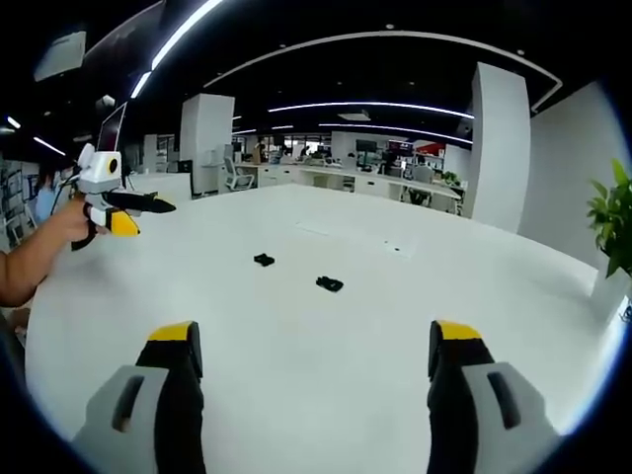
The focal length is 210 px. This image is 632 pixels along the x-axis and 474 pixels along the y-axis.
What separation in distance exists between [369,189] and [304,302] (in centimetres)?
215.2

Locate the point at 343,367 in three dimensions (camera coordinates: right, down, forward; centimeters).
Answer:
(2.3, 10.6, 14.6)

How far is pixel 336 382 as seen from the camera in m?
0.132

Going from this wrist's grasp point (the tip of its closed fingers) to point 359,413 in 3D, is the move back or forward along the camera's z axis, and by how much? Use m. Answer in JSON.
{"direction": "back", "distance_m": 0.023}

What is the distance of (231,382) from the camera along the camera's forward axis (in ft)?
0.398

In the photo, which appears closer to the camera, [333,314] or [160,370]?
[160,370]

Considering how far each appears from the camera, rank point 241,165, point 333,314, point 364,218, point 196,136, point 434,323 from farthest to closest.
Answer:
point 196,136 > point 241,165 > point 364,218 > point 333,314 > point 434,323

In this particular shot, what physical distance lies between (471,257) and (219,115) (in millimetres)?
5296

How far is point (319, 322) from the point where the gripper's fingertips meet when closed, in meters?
0.075

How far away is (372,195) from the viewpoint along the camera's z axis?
86.26 inches

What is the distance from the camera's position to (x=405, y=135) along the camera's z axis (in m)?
4.628

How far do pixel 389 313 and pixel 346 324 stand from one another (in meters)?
0.053

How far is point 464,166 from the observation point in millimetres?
4270

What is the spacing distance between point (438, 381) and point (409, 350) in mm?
114

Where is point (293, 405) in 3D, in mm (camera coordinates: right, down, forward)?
(-15, 118, 111)

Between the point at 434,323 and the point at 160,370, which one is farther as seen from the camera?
the point at 434,323

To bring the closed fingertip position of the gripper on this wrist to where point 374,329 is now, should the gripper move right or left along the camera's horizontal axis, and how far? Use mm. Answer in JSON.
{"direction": "right", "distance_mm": 48}

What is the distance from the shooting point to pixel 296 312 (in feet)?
0.684

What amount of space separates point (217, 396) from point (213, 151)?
473.9 cm

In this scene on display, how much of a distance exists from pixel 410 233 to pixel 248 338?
0.433 meters

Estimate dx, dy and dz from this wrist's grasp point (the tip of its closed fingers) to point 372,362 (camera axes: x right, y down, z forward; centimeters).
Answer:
(3.8, 5.1, 2.2)

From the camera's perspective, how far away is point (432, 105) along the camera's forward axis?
312.1 cm

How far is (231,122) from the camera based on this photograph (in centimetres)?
427.4

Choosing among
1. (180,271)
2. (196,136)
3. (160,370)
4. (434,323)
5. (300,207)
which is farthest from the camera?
(196,136)

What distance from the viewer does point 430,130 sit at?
4207 millimetres

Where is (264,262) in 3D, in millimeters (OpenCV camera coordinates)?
(-73, 36, 295)

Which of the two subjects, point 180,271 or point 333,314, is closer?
point 333,314
